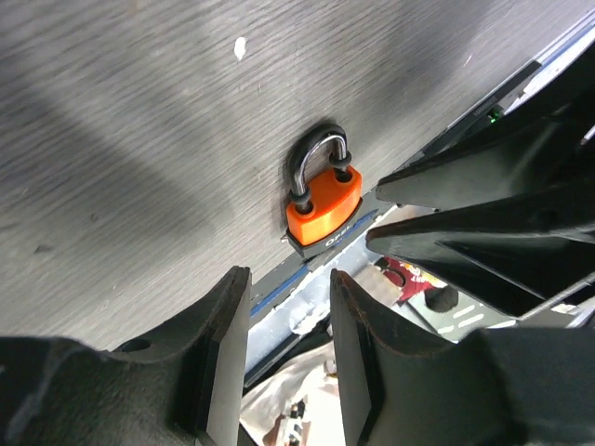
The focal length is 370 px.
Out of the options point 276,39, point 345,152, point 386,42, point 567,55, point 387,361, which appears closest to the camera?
point 387,361

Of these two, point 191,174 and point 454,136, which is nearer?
point 191,174

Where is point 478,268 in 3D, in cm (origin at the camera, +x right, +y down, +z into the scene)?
(8.5, 2.0, 17.1)

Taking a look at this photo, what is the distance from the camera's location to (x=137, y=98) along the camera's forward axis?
0.08m

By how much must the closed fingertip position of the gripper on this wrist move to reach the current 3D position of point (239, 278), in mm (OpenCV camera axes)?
(-16, 0, -27)

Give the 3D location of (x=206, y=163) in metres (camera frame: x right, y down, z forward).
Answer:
(-0.029, -0.019, 0.114)

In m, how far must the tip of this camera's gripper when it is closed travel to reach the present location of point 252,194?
0.04

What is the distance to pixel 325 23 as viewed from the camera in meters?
0.10

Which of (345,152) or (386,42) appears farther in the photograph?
(345,152)

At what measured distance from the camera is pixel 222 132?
108 mm

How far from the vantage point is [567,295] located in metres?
0.15

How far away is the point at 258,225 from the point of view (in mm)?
184

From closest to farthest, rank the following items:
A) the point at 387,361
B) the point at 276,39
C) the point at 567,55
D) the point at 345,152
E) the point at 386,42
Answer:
the point at 387,361 < the point at 276,39 < the point at 386,42 < the point at 345,152 < the point at 567,55

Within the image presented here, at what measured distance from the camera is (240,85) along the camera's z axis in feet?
0.32

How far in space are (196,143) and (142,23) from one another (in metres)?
0.04

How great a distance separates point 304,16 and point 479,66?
0.674 ft

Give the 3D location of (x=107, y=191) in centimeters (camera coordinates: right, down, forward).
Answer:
(-4.9, -0.8, 9.3)

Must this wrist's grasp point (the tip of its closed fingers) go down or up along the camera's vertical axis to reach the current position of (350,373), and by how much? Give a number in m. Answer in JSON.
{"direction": "down", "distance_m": 0.019}

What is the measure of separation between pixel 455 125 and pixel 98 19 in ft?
1.10

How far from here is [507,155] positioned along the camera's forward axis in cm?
16.9

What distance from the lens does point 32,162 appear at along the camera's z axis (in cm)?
7.2

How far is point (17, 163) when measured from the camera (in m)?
0.07

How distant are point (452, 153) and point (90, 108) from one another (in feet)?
0.52

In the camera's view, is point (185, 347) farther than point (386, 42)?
No

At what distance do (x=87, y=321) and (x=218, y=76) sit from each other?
103 millimetres

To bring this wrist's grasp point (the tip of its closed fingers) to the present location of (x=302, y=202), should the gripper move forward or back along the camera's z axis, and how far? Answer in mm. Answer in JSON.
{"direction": "forward", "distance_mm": 21}

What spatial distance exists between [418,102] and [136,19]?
0.606ft
